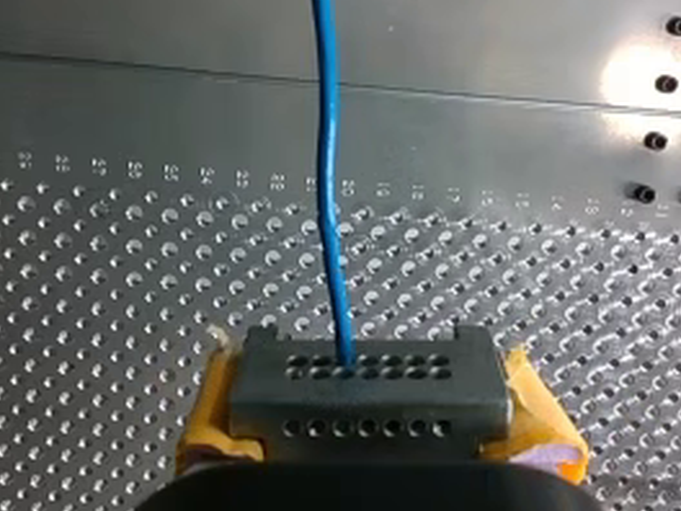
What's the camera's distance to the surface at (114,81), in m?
0.425 m
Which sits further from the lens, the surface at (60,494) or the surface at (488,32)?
the surface at (60,494)
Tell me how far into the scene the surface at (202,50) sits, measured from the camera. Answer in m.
0.420 m
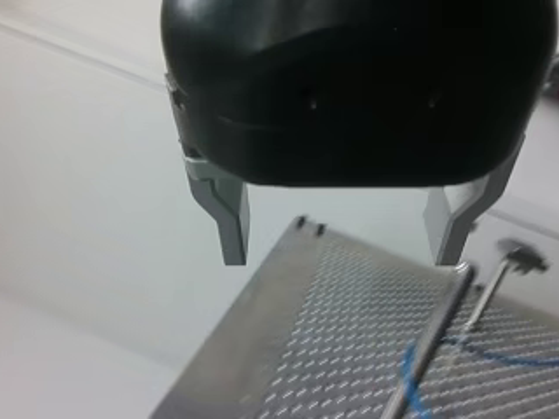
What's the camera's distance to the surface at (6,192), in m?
1.440 m
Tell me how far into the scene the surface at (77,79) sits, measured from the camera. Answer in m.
1.311 m
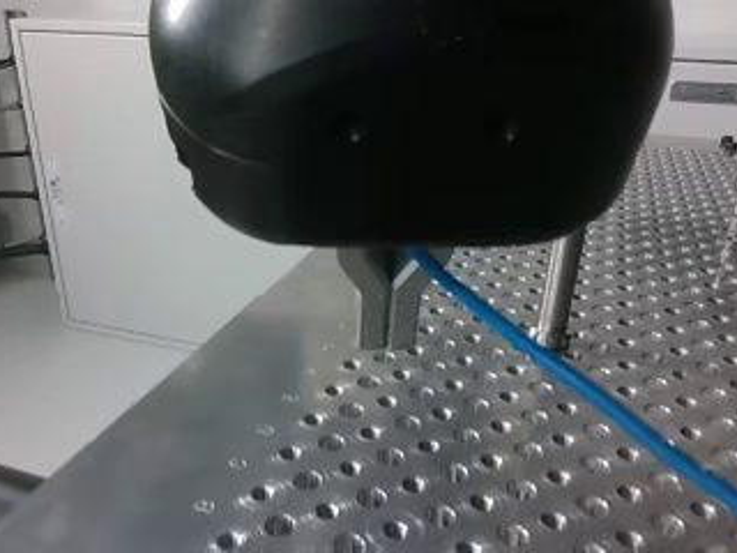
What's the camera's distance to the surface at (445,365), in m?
0.275 m
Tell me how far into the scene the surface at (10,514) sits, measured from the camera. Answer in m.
0.188 m
